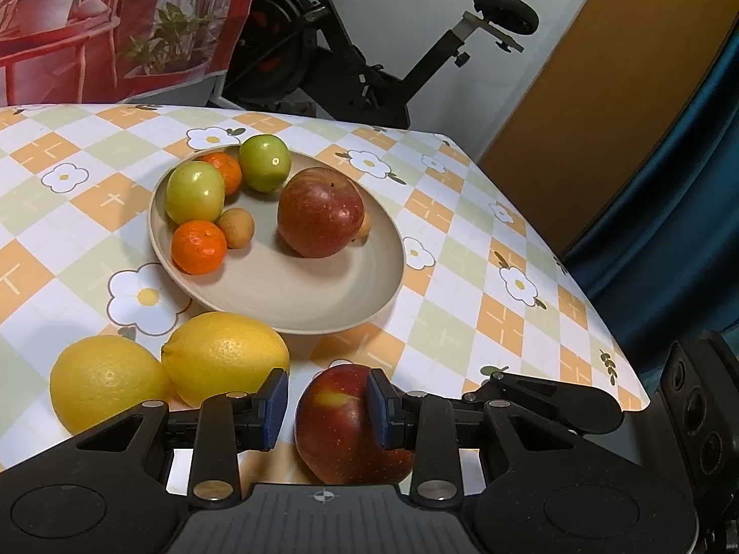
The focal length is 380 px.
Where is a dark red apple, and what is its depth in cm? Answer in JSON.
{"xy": [319, 216], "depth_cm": 25.0}
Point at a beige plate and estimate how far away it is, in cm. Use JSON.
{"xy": [263, 281], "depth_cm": 26.2}
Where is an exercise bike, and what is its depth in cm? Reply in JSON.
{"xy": [277, 58], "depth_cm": 113.7}
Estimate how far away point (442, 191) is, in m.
0.45
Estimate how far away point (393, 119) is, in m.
1.14
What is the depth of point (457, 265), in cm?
36.2
